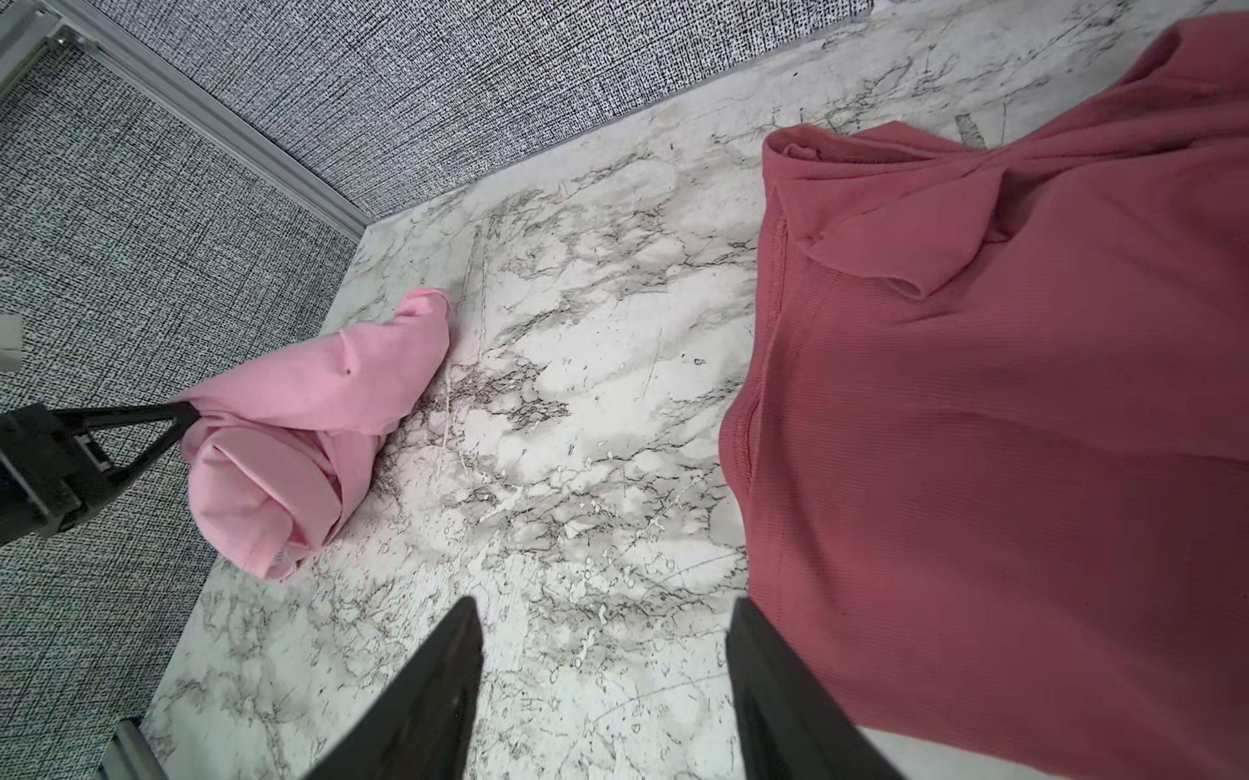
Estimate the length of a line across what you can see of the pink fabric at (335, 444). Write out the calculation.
Physical size ≈ 15.5 cm
Opposite edges: (293, 345), (360, 501)
Apparent size = √((360 − 293)² + (501 − 345)²) = 170 px
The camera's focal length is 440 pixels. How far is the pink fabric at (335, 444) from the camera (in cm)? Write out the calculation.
Depth = focal length × physical size / apparent size = 440 × 15.5 / 170 = 40.1 cm
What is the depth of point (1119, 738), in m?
0.15
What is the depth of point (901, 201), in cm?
21.0
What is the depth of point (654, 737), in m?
0.23
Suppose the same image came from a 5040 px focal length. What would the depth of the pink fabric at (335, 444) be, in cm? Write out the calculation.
Depth = focal length × physical size / apparent size = 5040 × 15.5 / 170 = 459.5 cm
